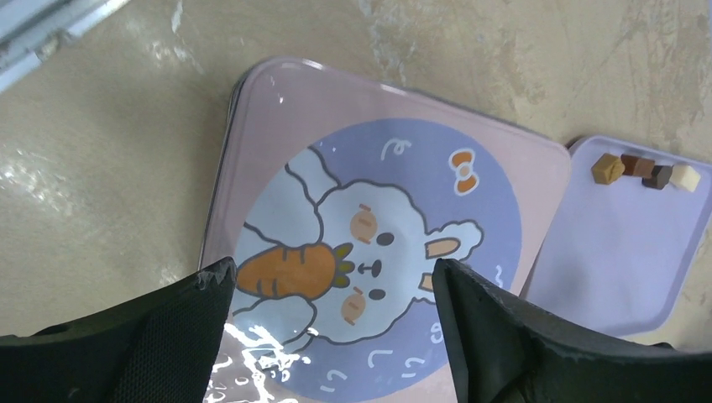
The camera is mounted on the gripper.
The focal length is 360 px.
[request] tool tip to the lilac tray seen at 621,243, distance please
Report lengths in centimetres. Tell me briefly.
[reply] Distance is 38.8 centimeters.
